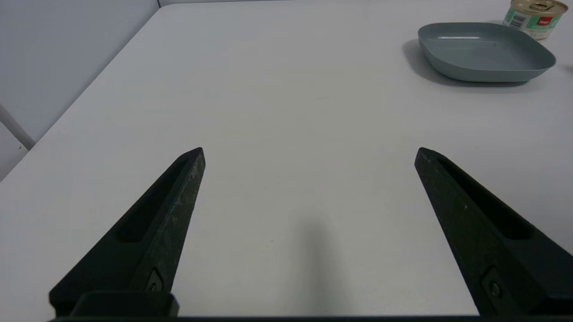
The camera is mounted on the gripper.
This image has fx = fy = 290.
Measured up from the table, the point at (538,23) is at 0.022 m.
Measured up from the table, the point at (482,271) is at 0.093 m.
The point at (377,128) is 0.000 m above the table.
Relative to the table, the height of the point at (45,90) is 0.026 m.
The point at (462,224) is 0.094 m above the table.
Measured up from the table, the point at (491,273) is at 0.096 m.
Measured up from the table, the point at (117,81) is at 0.000 m.
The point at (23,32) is 0.077 m above the table.
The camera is 0.173 m above the table.
